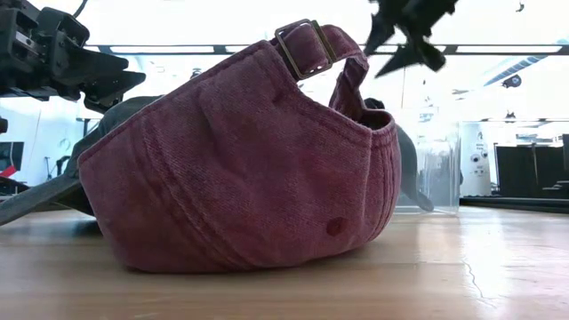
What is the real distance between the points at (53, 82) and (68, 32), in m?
0.08
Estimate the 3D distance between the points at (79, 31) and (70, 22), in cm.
1.7
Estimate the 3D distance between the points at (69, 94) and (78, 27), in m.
0.10
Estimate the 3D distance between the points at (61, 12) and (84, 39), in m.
0.04
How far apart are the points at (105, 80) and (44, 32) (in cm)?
8.3
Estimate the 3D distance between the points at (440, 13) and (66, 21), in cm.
51.5
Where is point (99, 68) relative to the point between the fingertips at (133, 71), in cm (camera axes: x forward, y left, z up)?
-2.9, 2.7, -0.6
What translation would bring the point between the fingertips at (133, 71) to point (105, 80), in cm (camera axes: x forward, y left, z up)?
2.7, 5.4, -0.4
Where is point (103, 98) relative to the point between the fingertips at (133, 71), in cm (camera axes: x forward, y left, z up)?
2.3, 5.4, -3.0
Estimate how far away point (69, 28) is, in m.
0.39
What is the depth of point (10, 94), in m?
0.39
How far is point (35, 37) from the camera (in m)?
0.37
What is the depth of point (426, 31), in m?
0.43
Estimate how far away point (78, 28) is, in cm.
40.0
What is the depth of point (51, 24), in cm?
37.1
